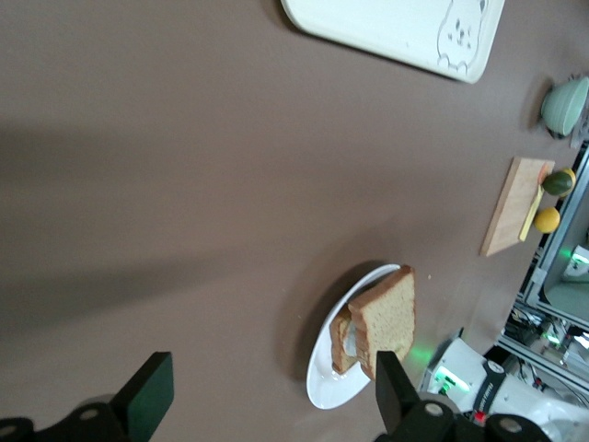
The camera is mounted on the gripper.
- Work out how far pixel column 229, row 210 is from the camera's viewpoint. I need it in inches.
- about 11.7 in
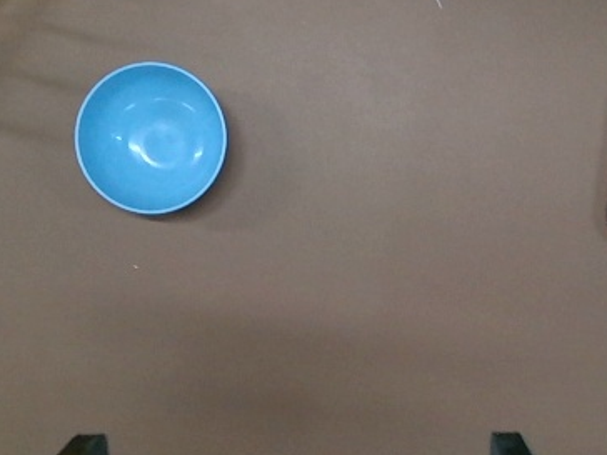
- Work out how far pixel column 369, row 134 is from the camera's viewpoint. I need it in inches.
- about 24.4 in
